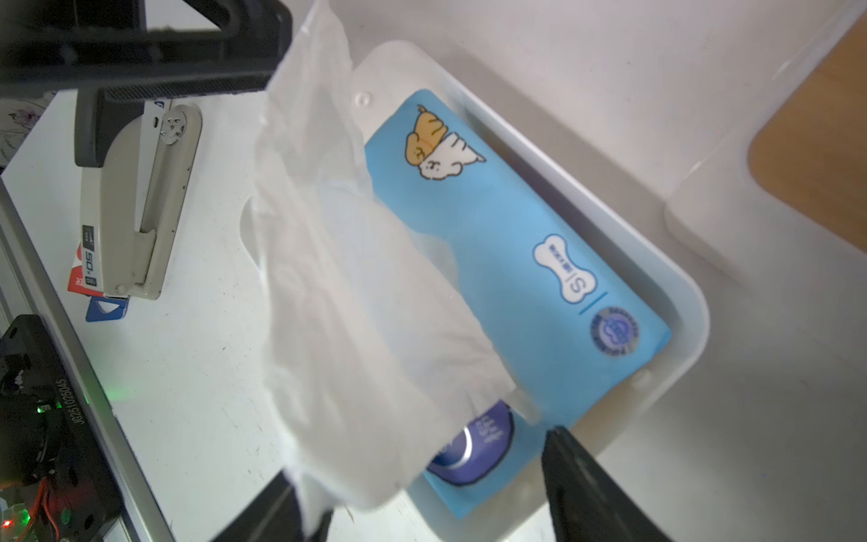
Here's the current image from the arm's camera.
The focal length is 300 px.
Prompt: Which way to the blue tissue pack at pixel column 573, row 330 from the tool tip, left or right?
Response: Right.

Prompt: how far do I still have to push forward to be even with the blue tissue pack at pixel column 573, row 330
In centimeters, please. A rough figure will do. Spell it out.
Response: Two centimetres.

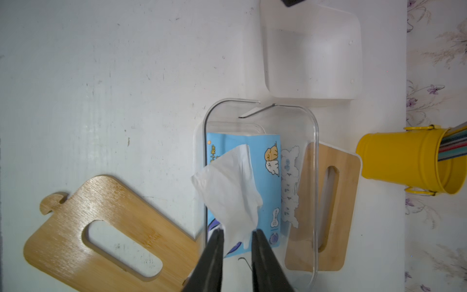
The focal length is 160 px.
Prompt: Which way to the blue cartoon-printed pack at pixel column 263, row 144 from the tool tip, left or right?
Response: Right.

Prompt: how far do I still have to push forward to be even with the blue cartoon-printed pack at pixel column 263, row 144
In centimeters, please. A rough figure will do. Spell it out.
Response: Eleven centimetres.

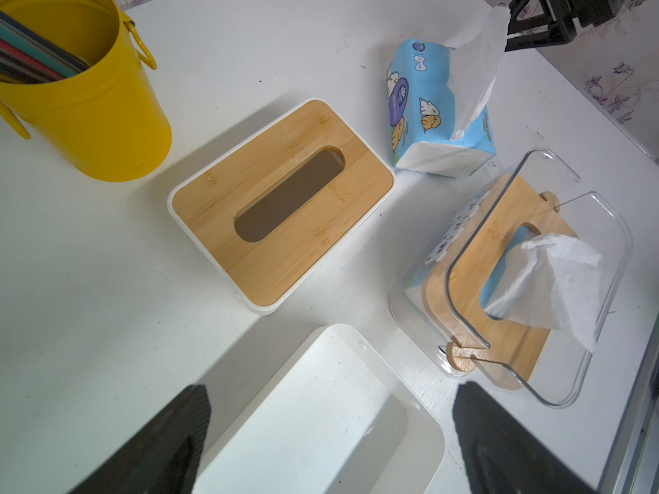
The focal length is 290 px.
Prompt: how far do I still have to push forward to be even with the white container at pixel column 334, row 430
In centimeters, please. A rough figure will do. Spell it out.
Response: Nine centimetres.

